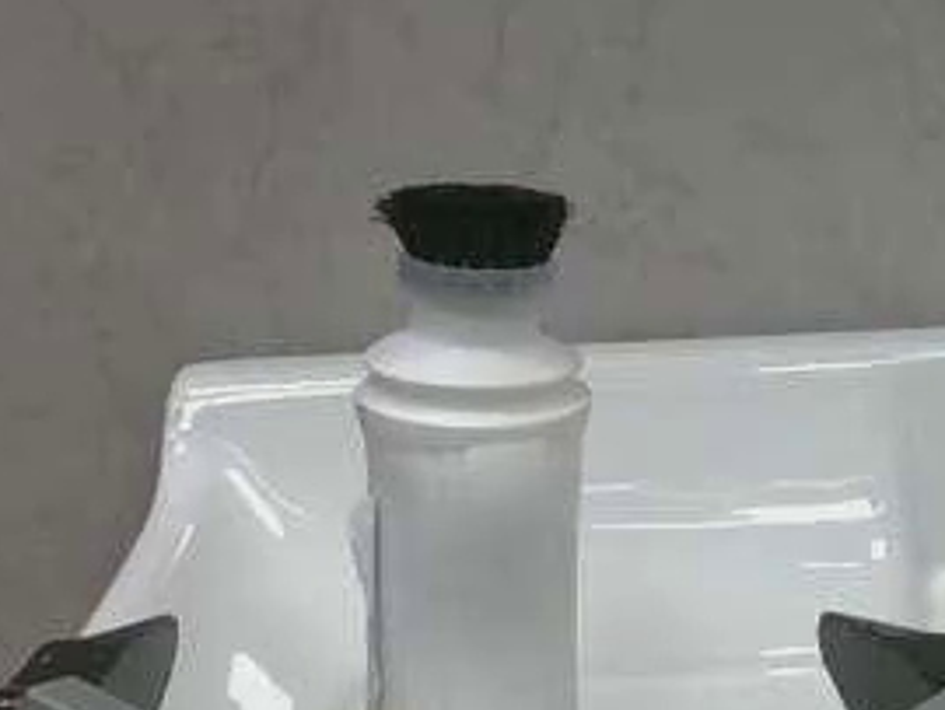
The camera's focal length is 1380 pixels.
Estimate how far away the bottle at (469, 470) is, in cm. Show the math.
Real span ≈ 3.5 cm
Edges: (369, 470), (579, 470)
Apparent span = 579 − 369 = 210 px
Depth = focal length × real span ÷ apparent span = 1380 × 3.5 ÷ 210 = 23.0 cm
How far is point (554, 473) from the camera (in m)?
0.225
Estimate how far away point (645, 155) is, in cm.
41.5
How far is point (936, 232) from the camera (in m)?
0.417
